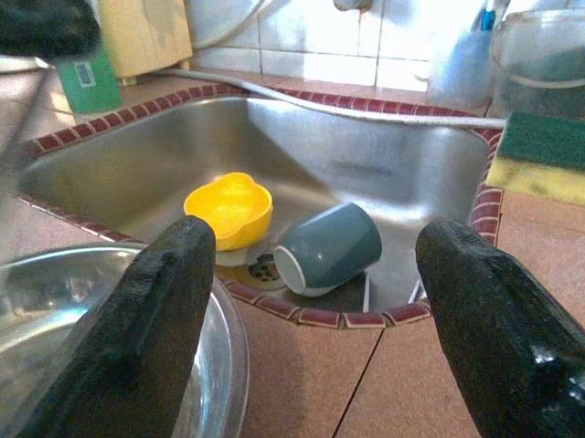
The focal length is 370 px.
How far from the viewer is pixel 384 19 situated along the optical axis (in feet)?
1.541

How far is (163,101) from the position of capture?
0.495 meters

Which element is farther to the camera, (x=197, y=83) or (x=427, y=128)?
(x=197, y=83)

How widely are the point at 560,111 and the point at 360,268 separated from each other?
9.04 inches

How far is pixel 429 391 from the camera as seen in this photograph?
138 mm

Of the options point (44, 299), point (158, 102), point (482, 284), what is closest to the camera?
point (482, 284)

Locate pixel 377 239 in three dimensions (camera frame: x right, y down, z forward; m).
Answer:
(0.089, 0.027, 0.390)

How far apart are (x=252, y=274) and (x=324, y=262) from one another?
10.7 cm

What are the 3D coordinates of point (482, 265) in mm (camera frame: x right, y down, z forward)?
(37, 10, 73)

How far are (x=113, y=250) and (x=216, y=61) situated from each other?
0.535 meters

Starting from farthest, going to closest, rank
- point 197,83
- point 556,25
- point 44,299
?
point 197,83
point 556,25
point 44,299

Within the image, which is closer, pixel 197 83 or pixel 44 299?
pixel 44 299

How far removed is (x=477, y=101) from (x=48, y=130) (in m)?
0.478

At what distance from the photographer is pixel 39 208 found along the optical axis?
26.6 cm

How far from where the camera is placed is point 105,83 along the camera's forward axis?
440 mm

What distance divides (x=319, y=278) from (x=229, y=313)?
0.240 meters

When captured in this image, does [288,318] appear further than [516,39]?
No

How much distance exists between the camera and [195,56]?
63.3cm

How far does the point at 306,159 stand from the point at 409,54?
19.0 centimetres

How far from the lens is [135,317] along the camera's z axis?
0.201 feet

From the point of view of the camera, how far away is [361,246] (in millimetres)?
383

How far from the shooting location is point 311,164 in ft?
1.725

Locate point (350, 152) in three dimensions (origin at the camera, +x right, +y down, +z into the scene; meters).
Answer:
(0.075, -0.081, 0.484)
